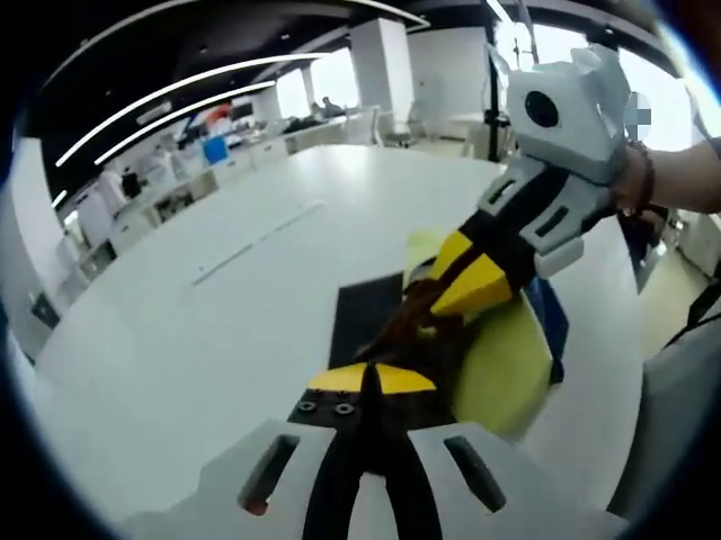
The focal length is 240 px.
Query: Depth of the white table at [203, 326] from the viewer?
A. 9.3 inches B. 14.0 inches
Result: A. 9.3 inches
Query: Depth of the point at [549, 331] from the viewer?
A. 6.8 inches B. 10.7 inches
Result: A. 6.8 inches
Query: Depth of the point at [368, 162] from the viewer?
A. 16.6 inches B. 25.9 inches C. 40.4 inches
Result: B. 25.9 inches
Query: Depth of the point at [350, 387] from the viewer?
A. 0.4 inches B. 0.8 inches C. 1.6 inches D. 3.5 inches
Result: D. 3.5 inches
